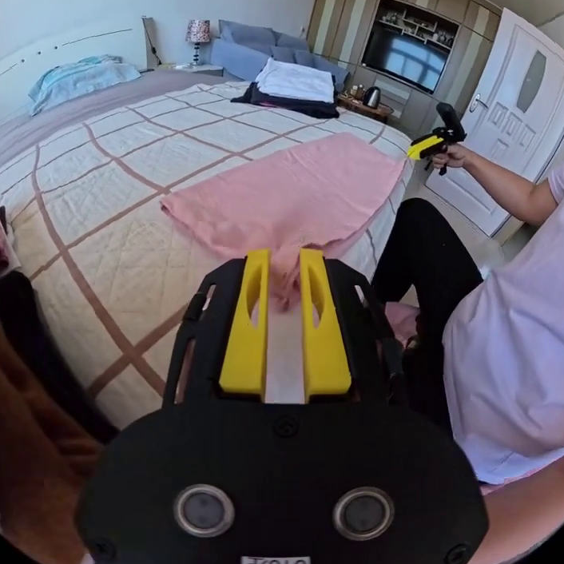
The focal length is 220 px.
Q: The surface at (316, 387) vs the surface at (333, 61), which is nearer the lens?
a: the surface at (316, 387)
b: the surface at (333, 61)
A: a: the surface at (316, 387)
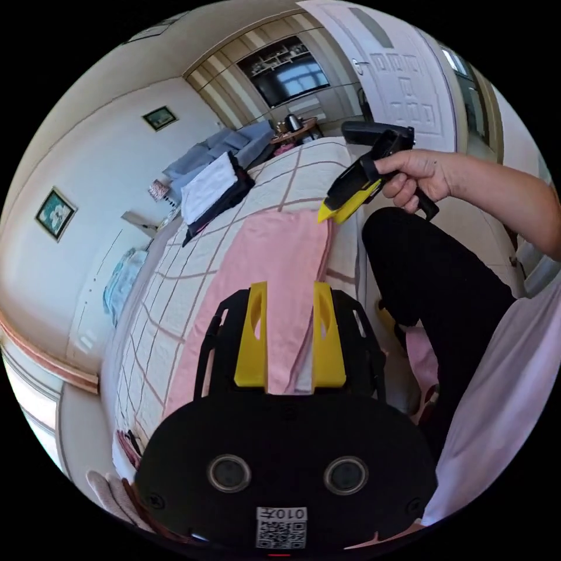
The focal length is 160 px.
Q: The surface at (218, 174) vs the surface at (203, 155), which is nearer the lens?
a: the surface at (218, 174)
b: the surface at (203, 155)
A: a: the surface at (218, 174)
